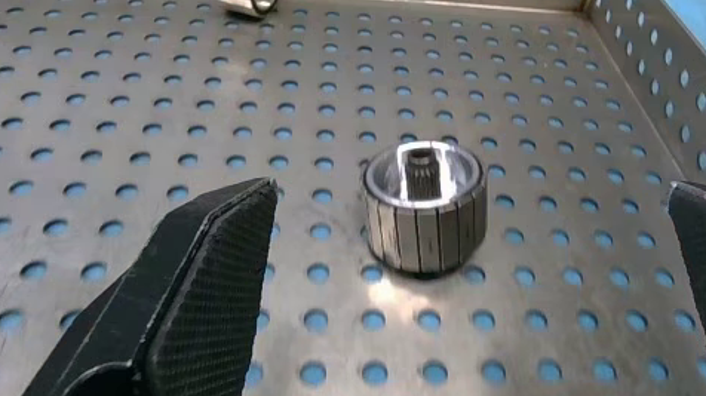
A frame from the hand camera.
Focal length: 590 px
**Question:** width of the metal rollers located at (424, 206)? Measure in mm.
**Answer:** Roughly 33 millimeters.

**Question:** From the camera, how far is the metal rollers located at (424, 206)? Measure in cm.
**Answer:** The camera is 15.1 centimeters from the metal rollers located at (424, 206).

